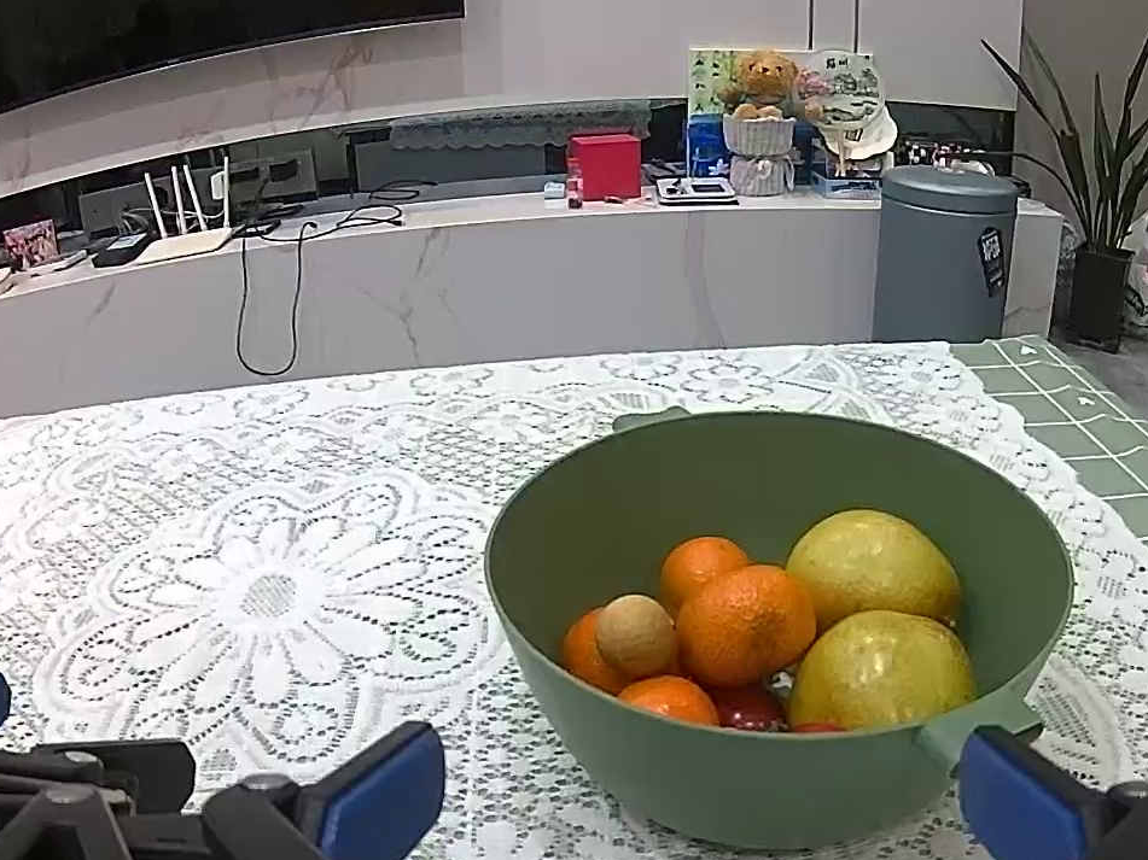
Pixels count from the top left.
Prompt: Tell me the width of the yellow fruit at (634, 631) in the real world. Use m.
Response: 0.026

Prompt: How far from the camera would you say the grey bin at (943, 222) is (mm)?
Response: 1456

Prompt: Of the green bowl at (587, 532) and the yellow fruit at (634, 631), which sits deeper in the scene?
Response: green bowl

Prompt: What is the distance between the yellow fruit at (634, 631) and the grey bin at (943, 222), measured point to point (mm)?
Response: 1355

